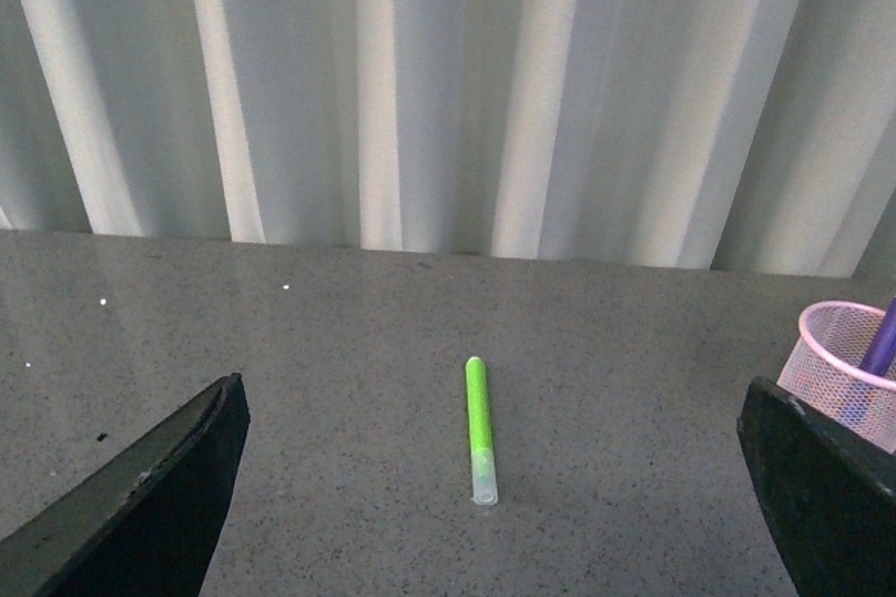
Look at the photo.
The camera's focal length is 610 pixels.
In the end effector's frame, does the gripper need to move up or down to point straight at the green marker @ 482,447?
Go down.
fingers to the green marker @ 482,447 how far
34 cm away.
